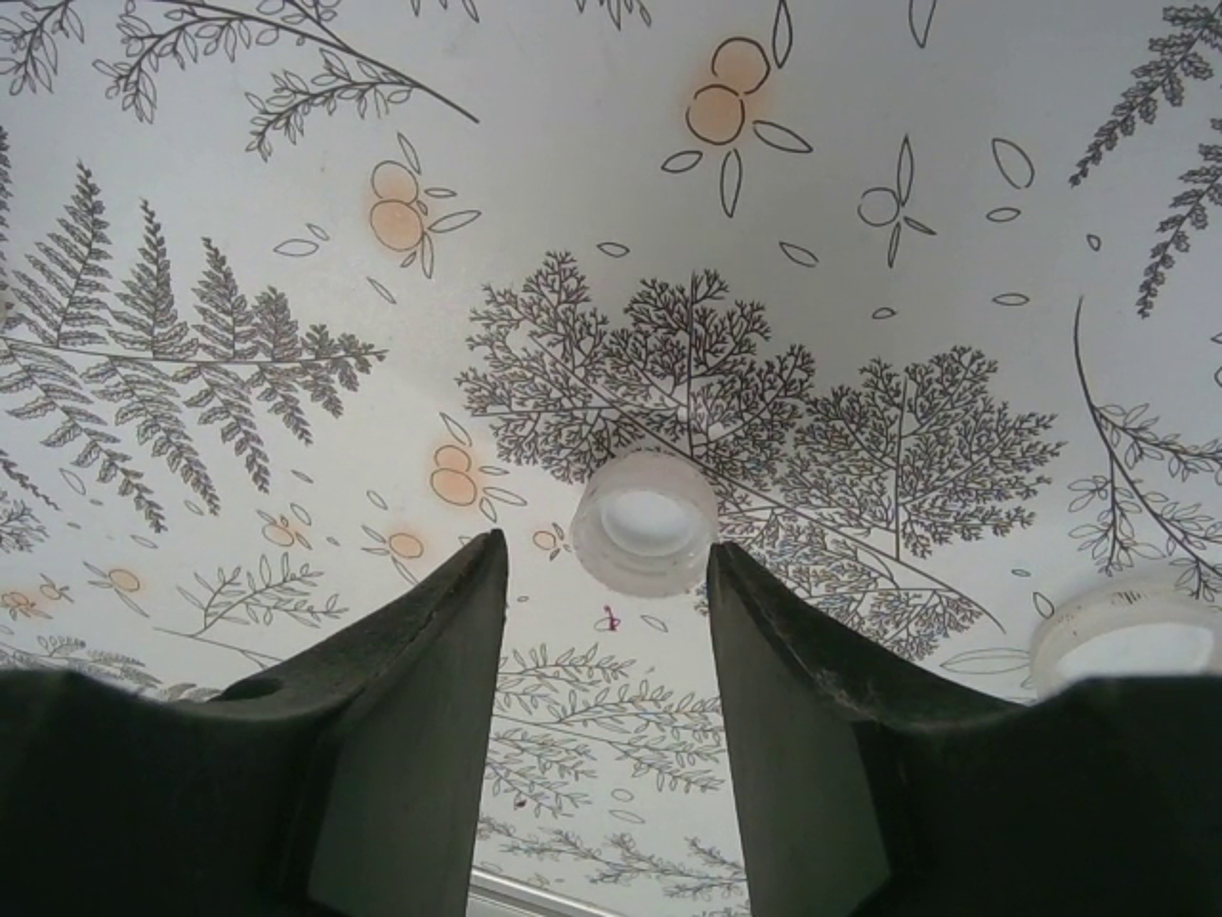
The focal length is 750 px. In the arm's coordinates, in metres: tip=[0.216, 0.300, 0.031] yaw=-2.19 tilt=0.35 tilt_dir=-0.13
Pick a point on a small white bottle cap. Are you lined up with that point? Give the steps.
Small white bottle cap: at (646, 511)
Where the gripper would land: (619, 506)
Gap right in the picture ≈ 0.006 m
Gap up in the picture ≈ -0.001 m
Picture right, in the arm's axes = (cos(yaw), sin(yaw)) = (cos(-2.19), sin(-2.19)) = (-0.580, -0.814)
Picture up, in the arm's axes = (-sin(yaw), cos(yaw)) = (0.814, -0.580)
Move = gap right × picture right + gap up × picture up = 0.006 × (-0.580, -0.814) + (-0.001) × (0.814, -0.580) = (-0.004, -0.004) m
New position = tip + move = (0.216, 0.300) + (-0.004, -0.004) = (0.212, 0.296) m
Distance to move = √((-0.004)² + (-0.004)²) = 0.006 m
Lined up (within 0.02 m)? 0.006 < 0.02, so yes
